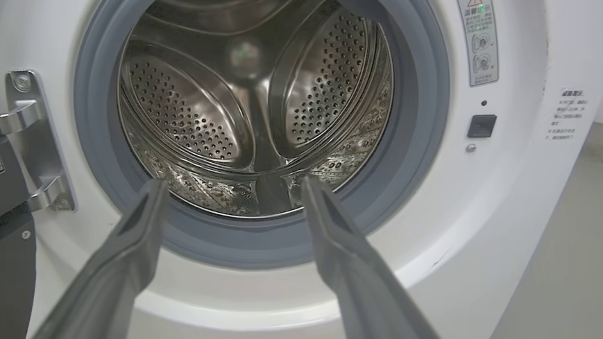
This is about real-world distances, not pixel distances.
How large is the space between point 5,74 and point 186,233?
22.6 cm

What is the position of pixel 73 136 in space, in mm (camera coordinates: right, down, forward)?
(-211, -30, 290)

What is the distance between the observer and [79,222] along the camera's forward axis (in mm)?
331

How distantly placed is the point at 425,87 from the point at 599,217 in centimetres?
106.0

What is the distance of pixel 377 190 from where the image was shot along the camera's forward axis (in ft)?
1.262

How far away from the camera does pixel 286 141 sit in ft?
2.455

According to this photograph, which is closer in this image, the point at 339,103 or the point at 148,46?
the point at 148,46

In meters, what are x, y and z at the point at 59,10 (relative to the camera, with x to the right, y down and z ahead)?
(-0.189, -0.127, 0.240)

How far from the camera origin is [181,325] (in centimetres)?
39.8

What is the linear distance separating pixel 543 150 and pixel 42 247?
504 mm

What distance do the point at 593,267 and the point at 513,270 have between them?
0.647m

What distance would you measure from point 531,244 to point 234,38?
1.762ft

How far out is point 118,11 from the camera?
24.7 cm

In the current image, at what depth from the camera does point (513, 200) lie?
14.85 inches

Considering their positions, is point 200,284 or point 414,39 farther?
point 200,284

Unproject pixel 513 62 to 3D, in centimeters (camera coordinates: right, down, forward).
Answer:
(18.1, -9.3, 32.5)

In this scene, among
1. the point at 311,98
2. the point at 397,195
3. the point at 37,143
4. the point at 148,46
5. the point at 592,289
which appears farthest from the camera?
the point at 592,289

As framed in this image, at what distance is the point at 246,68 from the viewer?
65.4 centimetres

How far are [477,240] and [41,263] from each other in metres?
0.467

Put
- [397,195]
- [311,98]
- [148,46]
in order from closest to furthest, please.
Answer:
[397,195], [148,46], [311,98]

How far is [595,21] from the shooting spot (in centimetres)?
30.1

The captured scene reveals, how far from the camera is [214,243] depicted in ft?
1.238
